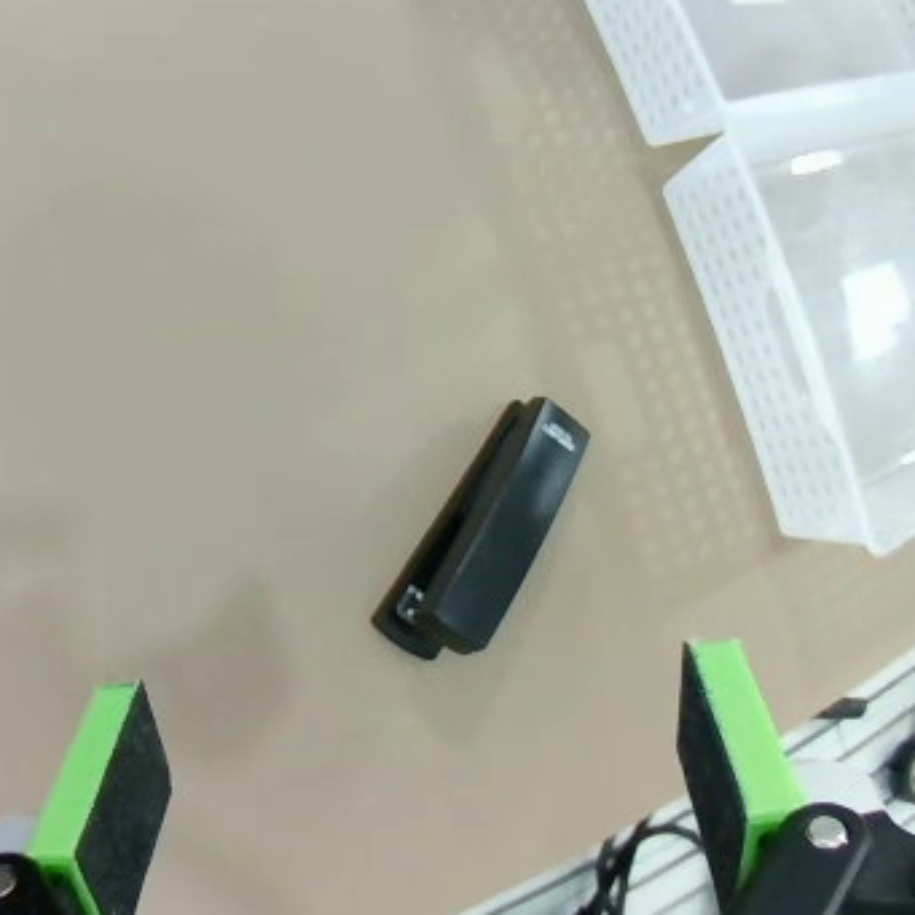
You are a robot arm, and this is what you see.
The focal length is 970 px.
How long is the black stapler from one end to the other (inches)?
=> 4.7 inches.
